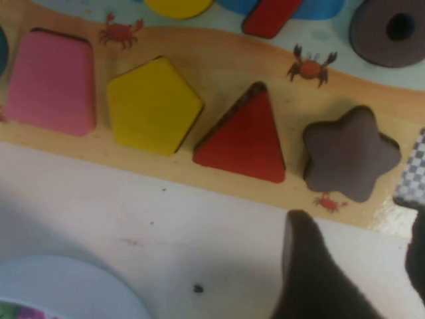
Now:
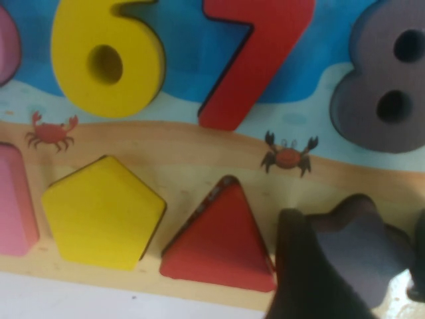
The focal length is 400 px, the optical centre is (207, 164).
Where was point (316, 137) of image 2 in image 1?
[335, 53]
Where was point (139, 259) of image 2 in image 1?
[175, 151]
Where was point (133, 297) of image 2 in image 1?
[163, 189]
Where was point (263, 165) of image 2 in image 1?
[289, 74]
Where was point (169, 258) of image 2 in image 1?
[201, 149]
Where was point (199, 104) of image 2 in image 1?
[244, 16]
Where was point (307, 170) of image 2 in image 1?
[324, 81]
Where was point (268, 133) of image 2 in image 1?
[297, 46]
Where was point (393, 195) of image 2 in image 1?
[392, 109]
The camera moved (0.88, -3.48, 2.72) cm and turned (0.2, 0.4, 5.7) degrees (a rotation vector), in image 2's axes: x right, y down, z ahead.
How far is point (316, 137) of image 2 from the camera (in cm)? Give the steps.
In image 1: (335, 53)
Lens distortion: small
Corrected for the turn = (335, 53) rotated by (-0.2, -0.4, -5.7) degrees = (320, 43)
Parallax in y = 43 - 137 = -94 px
Pixels from centre = 43 - 164 = -121 px
Depth = (focal length * move down - pixels from centre * move ahead) / parallax = (400 * (-3.48) - (-121) * 2.72) / (-94) = (-1392 - (-329.12)) / (-94) = -1062.88 / (-94) = 11.3 cm
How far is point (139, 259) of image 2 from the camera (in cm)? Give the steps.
In image 1: (175, 151)
Lens distortion: small
Corrected for the turn = (175, 151) rotated by (-0.2, -0.4, -5.7) degrees = (171, 156)
Parallax in y = 156 - 259 = -103 px
Pixels from centre = 156 - 164 = -8 px
Depth = (focal length * move down - pixels from centre * move ahead) / parallax = (400 * (-3.48) - (-8) * 2.72) / (-103) = (-1392 - (-21.76)) / (-103) = -1370.24 / (-103) = 13.3 cm
